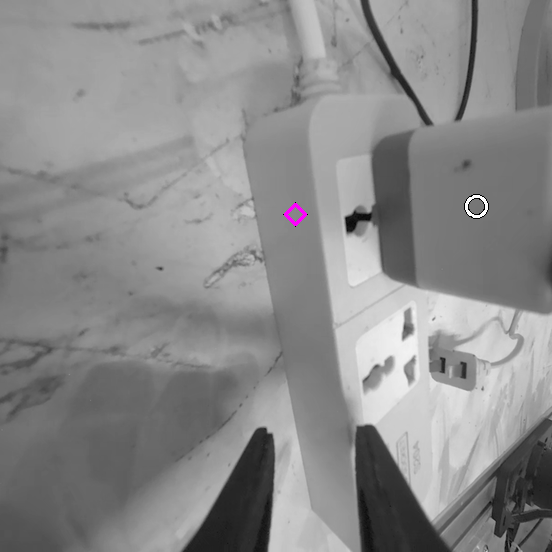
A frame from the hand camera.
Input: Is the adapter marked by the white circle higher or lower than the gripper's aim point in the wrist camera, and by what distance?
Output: Up by 6.9 cm
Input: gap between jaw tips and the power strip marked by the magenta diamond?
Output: 6.6 cm
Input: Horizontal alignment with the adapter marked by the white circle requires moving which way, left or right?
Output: Right
